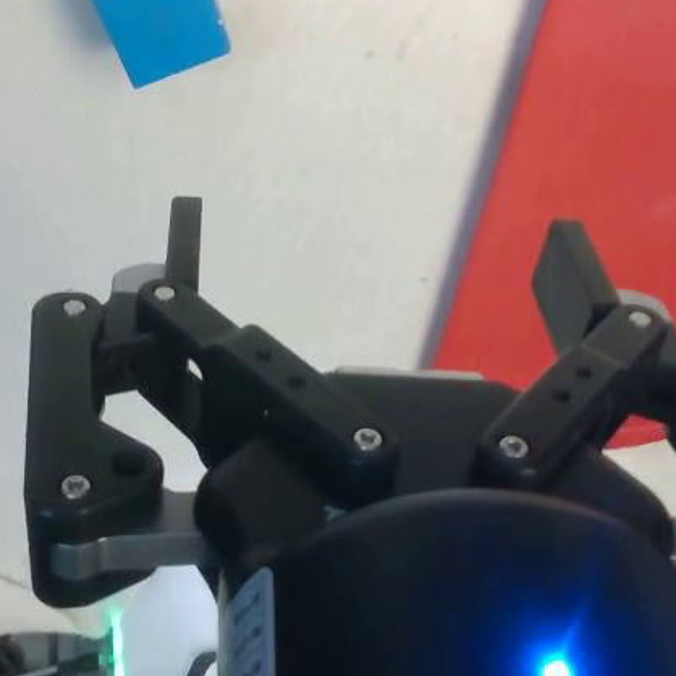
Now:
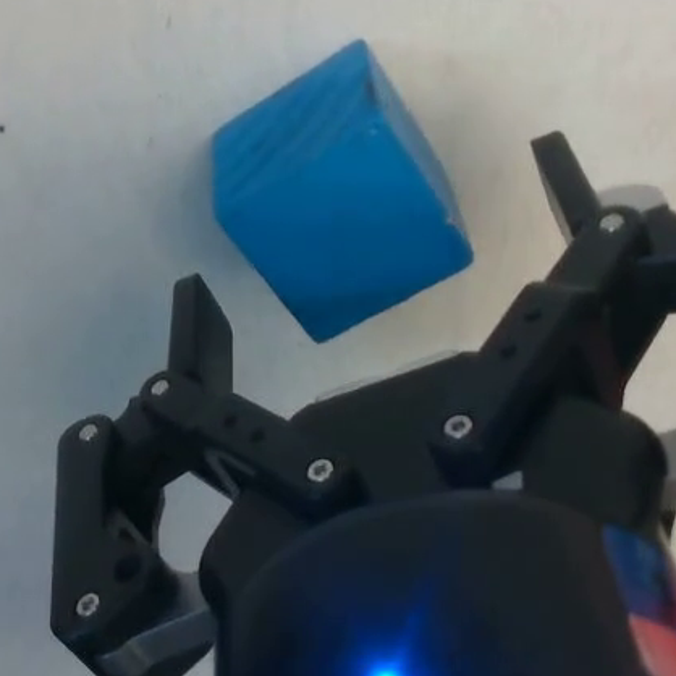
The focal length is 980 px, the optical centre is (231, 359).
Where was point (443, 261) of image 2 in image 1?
[214, 47]
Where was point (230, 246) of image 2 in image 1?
[79, 27]
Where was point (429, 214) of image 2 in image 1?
[211, 16]
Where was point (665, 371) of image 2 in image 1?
[327, 163]
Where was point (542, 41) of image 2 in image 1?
out of view
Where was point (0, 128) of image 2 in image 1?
out of view
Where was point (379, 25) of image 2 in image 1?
out of view
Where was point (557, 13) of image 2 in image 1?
out of view
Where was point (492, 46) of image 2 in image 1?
out of view
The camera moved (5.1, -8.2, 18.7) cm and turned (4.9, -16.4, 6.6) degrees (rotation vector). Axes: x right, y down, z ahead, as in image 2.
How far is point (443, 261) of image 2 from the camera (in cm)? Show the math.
In image 1: (214, 47)
Lens distortion: small
Without the rotation = (214, 47) rotated by (-4.9, 16.4, -6.6) degrees = (466, 117)
Parallax in y = 117 - 261 = -144 px
Pixels from centre = 117 - 359 = -242 px
Depth = (focal length × move down - pixels from centre × move ahead) / parallax = (980 × (-8.2) - (-242) × 18.7) / (-144) = (-8036 - (-4525.4)) / (-144) = -3510.6 / (-144) = 24.4 cm
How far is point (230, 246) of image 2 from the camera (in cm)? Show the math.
In image 1: (79, 27)
Lens distortion: small
Without the rotation = (79, 27) rotated by (-4.9, 16.4, -6.6) degrees = (330, 124)
Parallax in y = 124 - 246 = -122 px
Pixels from centre = 124 - 359 = -235 px
Depth = (focal length × move down - pixels from centre × move ahead) / parallax = (980 × (-8.2) - (-235) × 18.7) / (-122) = (-8036 - (-4394.5)) / (-122) = -3641.5 / (-122) = 29.8 cm
